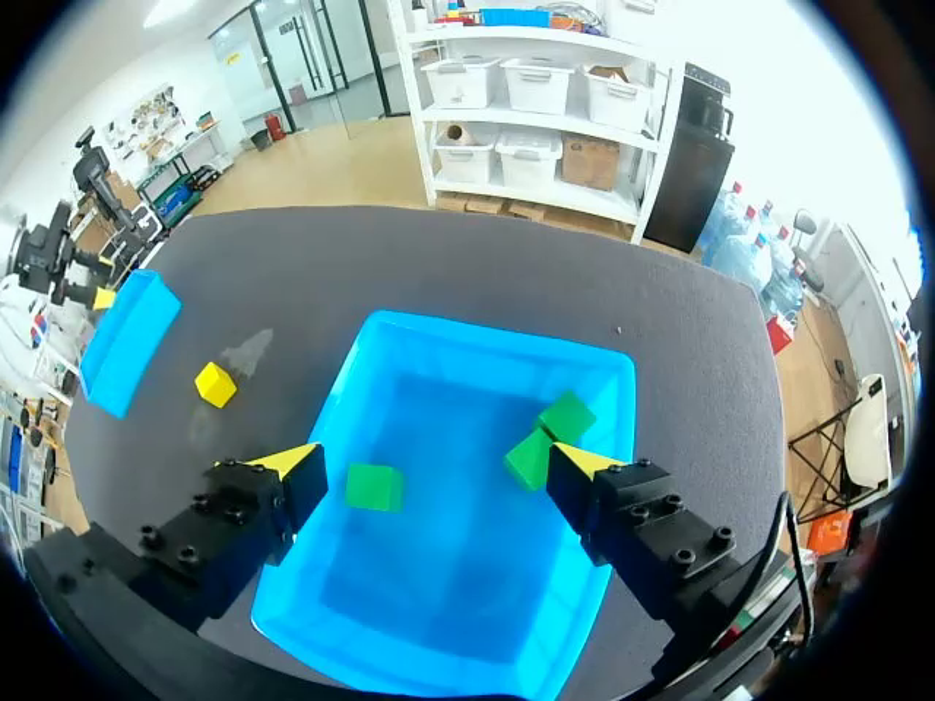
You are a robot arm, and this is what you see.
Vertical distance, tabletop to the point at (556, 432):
4 centimetres
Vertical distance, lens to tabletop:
22 centimetres
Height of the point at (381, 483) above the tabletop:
4 centimetres
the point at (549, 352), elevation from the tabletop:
7 centimetres
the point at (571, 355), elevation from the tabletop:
7 centimetres
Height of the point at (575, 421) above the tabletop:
4 centimetres
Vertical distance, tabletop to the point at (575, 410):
4 centimetres
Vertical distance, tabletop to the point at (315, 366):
0 centimetres
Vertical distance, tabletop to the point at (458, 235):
0 centimetres
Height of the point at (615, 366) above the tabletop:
7 centimetres
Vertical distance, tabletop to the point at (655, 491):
14 centimetres
